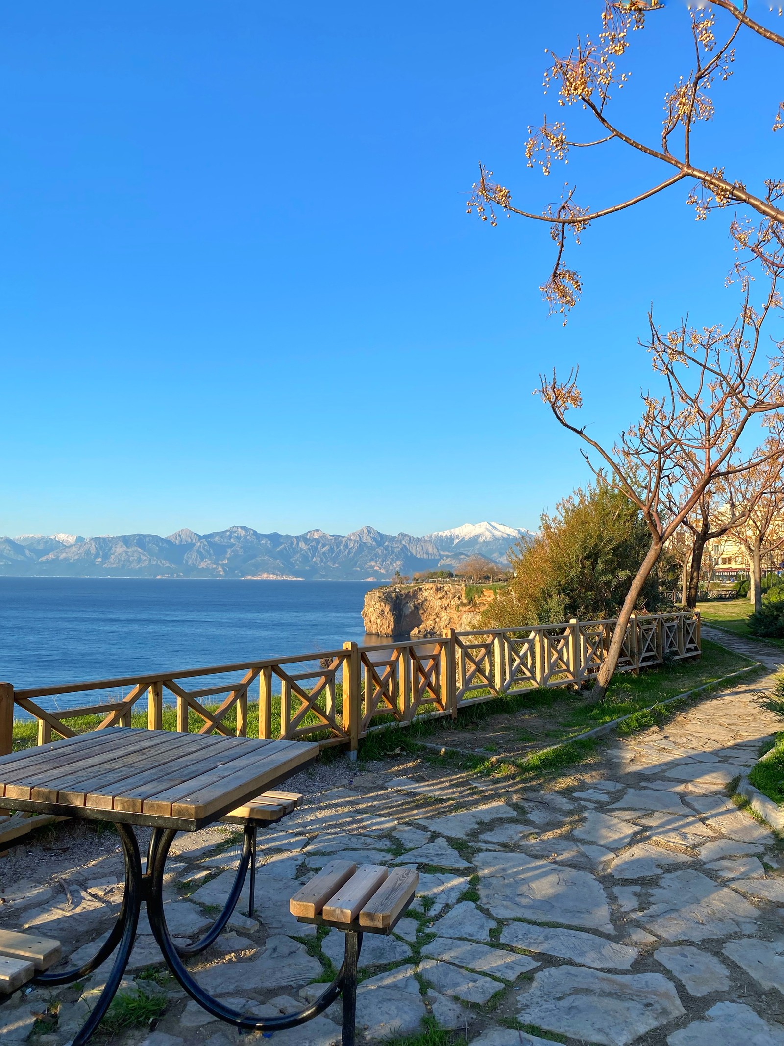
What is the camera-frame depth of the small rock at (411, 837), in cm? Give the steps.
Edges: (392, 831), (427, 842)
True size across the view ≈ 27.0 cm
Apparent size = √((427 - 392)² + (842 - 831)²) = 37 px
Focal length ≈ 700 px
Depth = focal length · true size / apparent size = 700 · 27.0 / 37 = 510.8 cm
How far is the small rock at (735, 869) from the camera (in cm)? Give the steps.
Edges: (705, 868), (763, 865)
True size across the view ≈ 37.9 cm
Apparent size = √((763 - 705)² + (868 - 865)²) = 58 px
Depth = focal length · true size / apparent size = 700 · 37.9 / 58 = 457.4 cm
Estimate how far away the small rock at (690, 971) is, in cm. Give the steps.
Edges: (654, 953), (729, 987)
True size across the view ≈ 39.2 cm
Apparent size = √((729 - 654)² + (987 - 953)²) = 82 px
Depth = focal length · true size / apparent size = 700 · 39.2 / 82 = 334.6 cm
